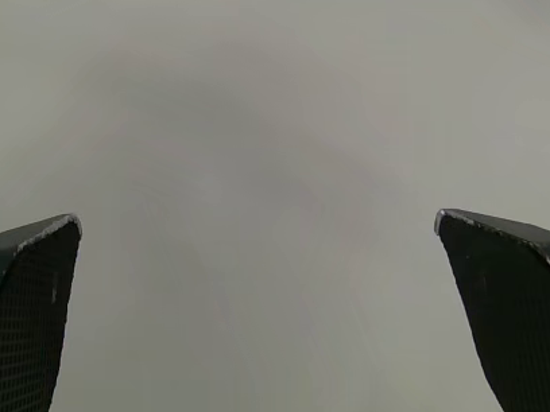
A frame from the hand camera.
Camera-to-surface at [512, 377] range?
[A] 4 centimeters
[B] 8 centimeters
[B]
From this vantage point, how far off is the surface at [510, 335]?
[A] 4 centimeters
[B] 5 centimeters
[C] 2 centimeters
[D] 8 centimeters
[D]
Check if the surface at [61, 329] is closer to camera than the surface at [0, 265].
[A] Yes
[B] No
[B]
What's the camera's distance to the surface at [549, 379]?
[A] 18 centimeters
[B] 12 centimeters
[C] 7 centimeters
[C]
What's the distance to the surface at [2, 264] from the camera position?
[A] 3 centimeters
[B] 7 centimeters
[B]
How far away from the viewer does the surface at [27, 348] sit?
[A] 13 centimeters
[B] 7 centimeters
[B]
Can you measure the surface at [549, 379] to the surface at [0, 265]?
[A] 7 centimeters
[B] 2 centimeters
[C] 16 centimeters
[D] 3 centimeters
[A]
